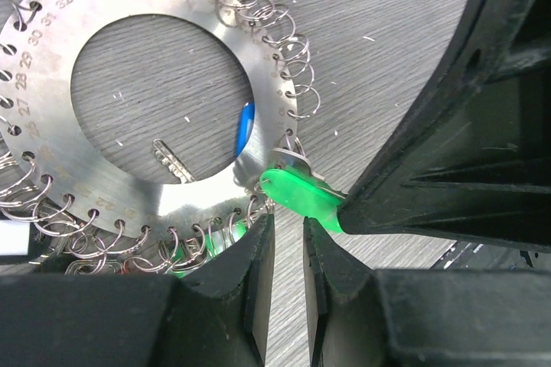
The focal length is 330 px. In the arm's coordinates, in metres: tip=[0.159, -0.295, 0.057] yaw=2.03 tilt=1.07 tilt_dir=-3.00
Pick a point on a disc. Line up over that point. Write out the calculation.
Disc: pixel (68, 164)
Spot straight below the gripper: (250, 224)
Error right in the image ~ -0.087 m
Error up in the image ~ 0.026 m
Image right, in the arm's axes = (cos(yaw), sin(yaw)) = (cos(2.03), sin(2.03)) = (-0.443, 0.896)
Image up, in the arm's axes = (-sin(yaw), cos(yaw)) = (-0.896, -0.443)
Move = error right * image right + error up * image up = -0.087 * (-0.443, 0.896) + 0.026 * (-0.896, -0.443) = (0.015, -0.089) m
Target = tip + move = (0.159, -0.295) + (0.015, -0.089) = (0.174, -0.384) m
Distance to move = sqrt(0.015**2 + (-0.089)**2) = 0.090 m
Lined up already (within 0.02 m)? 0.090 >= 0.02, so no
